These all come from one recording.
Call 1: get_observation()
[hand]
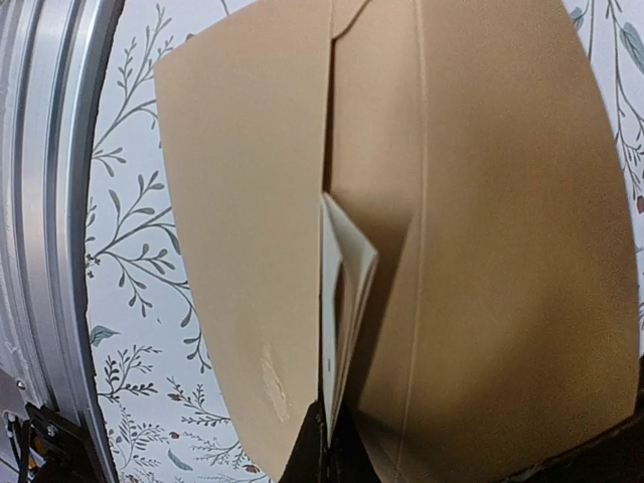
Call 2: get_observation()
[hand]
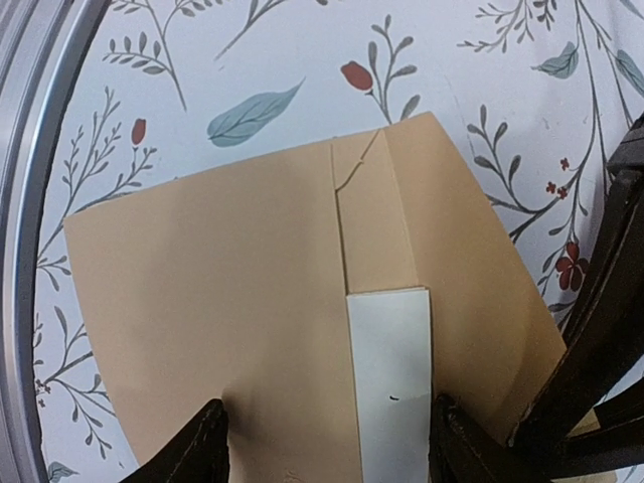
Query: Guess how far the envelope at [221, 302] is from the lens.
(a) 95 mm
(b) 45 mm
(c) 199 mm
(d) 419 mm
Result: a
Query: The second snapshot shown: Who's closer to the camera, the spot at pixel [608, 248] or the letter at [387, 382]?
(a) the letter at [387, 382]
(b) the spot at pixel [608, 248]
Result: b
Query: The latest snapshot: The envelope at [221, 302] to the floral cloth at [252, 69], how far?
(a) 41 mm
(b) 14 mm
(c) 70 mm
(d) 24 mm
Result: c
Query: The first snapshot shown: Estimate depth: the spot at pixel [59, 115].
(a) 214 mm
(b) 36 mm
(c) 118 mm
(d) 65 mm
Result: c
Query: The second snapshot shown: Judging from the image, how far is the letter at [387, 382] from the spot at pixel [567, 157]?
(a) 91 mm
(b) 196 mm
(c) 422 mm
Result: a
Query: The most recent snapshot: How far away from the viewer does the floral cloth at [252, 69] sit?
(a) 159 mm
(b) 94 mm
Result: b
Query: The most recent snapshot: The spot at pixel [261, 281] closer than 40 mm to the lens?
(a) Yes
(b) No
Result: b
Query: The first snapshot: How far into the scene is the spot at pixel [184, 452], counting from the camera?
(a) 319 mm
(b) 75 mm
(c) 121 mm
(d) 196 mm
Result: d
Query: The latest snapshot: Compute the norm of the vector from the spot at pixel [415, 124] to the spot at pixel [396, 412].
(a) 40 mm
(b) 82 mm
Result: b
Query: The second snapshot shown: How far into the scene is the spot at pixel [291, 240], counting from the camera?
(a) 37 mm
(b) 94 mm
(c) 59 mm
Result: b
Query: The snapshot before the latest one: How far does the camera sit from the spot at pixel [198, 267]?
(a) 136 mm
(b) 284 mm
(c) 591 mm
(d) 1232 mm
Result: a
